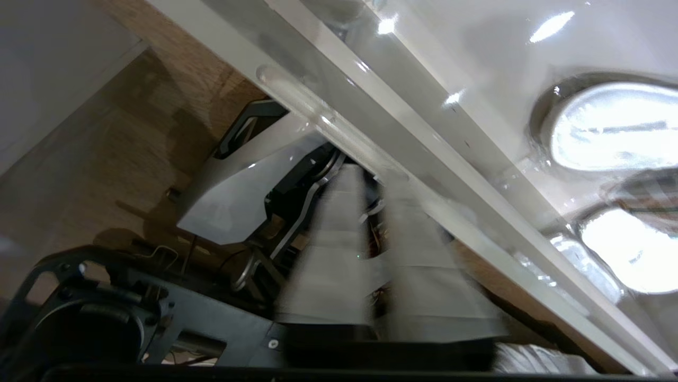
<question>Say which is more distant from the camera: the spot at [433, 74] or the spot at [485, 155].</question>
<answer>the spot at [485, 155]</answer>
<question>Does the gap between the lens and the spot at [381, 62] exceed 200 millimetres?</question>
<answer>yes</answer>
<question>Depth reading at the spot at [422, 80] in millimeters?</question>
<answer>about 407 millimetres</answer>
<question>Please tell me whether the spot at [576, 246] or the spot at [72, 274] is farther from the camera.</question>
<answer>the spot at [576, 246]</answer>
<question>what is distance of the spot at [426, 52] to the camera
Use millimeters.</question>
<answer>about 391 millimetres</answer>
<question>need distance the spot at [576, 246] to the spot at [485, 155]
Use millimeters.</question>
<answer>about 257 millimetres</answer>
